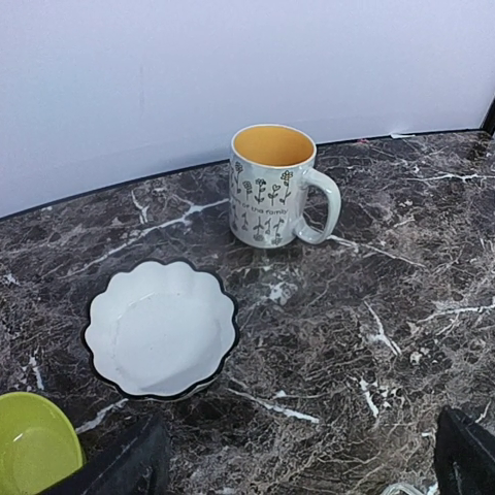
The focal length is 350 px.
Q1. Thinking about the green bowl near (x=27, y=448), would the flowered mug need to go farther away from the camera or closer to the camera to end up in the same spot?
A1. closer

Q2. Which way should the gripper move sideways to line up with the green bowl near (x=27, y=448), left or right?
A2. left

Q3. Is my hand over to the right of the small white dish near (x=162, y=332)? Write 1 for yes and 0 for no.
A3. 1

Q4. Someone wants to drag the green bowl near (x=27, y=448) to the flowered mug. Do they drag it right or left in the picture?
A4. right

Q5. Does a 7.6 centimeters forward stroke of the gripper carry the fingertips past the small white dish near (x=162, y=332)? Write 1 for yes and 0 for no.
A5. 0

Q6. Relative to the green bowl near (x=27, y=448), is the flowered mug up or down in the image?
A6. up

